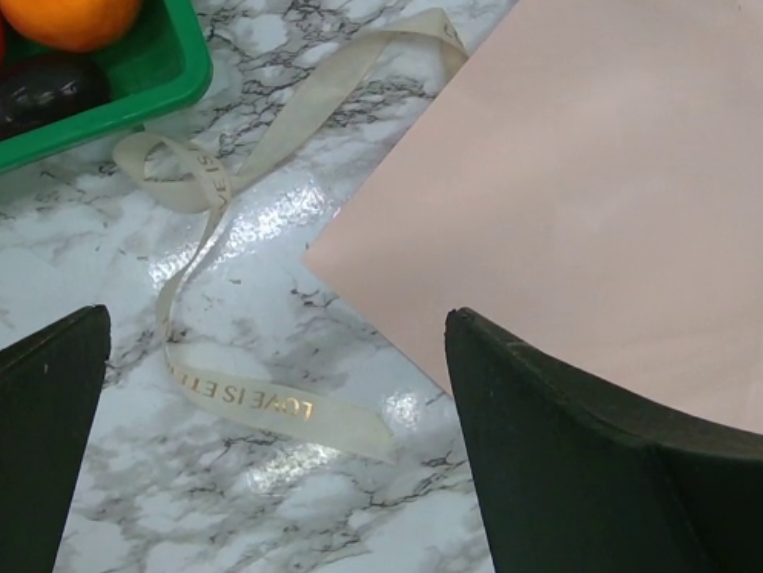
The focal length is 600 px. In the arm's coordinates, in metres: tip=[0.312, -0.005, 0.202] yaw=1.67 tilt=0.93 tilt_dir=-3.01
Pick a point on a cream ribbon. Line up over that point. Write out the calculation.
Cream ribbon: pixel (263, 406)
Going straight down, the gripper lands at: (303, 298)
Gap right in the picture ≈ -0.023 m
Gap up in the picture ≈ -0.060 m
Picture right, in the arm's axes = (cos(yaw), sin(yaw)) = (cos(1.67), sin(1.67)) = (-0.099, 0.995)
Picture up, in the arm's axes = (-sin(yaw), cos(yaw)) = (-0.995, -0.099)
Move = gap right × picture right + gap up × picture up = -0.023 × (-0.099, 0.995) + (-0.060) × (-0.995, -0.099) = (0.062, -0.017) m
Goal = tip + move = (0.312, -0.005) + (0.062, -0.017) = (0.374, -0.022) m
Length of the move = √(0.062² + (-0.017)²) = 0.064 m
Lined up to begin with (within 0.02 m)? 0.064 ≥ 0.02, so no
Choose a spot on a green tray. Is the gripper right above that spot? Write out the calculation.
Green tray: pixel (158, 68)
Going straight down, the gripper lands at: (303, 298)
Gap right in the picture ≈ -0.080 m
Gap up in the picture ≈ 0.127 m
Picture right, in the arm's axes = (cos(yaw), sin(yaw)) = (cos(1.67), sin(1.67)) = (-0.099, 0.995)
Picture up, in the arm's axes = (-sin(yaw), cos(yaw)) = (-0.995, -0.099)
Move = gap right × picture right + gap up × picture up = -0.080 × (-0.099, 0.995) + 0.127 × (-0.995, -0.099) = (-0.118, -0.092) m
Goal = tip + move = (0.312, -0.005) + (-0.118, -0.092) = (0.194, -0.097) m
Length of the move = √((-0.118)² + (-0.092)²) = 0.150 m
Lined up (within 0.02 m)? 0.150 ≥ 0.02, so no
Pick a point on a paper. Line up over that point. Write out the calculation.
Paper: pixel (588, 191)
Going straight down, the gripper lands at: (303, 298)
Gap right in the picture ≈ 0.158 m
Gap up in the picture ≈ 0.059 m
Picture right, in the arm's axes = (cos(yaw), sin(yaw)) = (cos(1.67), sin(1.67)) = (-0.099, 0.995)
Picture up, in the arm's axes = (-sin(yaw), cos(yaw)) = (-0.995, -0.099)
Move = gap right × picture right + gap up × picture up = 0.158 × (-0.099, 0.995) + 0.059 × (-0.995, -0.099) = (-0.074, 0.151) m
Goal = tip + move = (0.312, -0.005) + (-0.074, 0.151) = (0.238, 0.146) m
Length of the move = √((-0.074)² + 0.151²) = 0.168 m
Lined up to begin with (within 0.02 m)? 0.168 ≥ 0.02, so no
